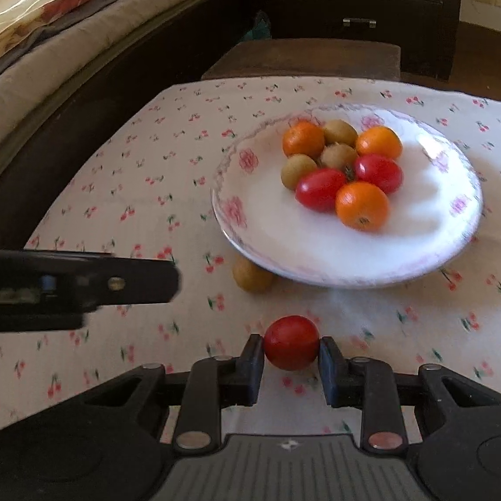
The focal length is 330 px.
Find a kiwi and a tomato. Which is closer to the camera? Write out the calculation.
Kiwi: pixel (338, 132), depth ≈ 23.9 cm
Tomato: pixel (291, 339), depth ≈ 13.5 cm
Compare the depths: 13.5 < 23.9
Closer: tomato
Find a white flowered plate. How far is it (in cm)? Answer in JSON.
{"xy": [435, 209], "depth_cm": 21.2}
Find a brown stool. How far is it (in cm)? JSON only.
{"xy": [275, 57], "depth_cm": 40.9}
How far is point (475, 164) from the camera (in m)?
0.25
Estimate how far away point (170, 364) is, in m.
0.18
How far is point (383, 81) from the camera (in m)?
0.33
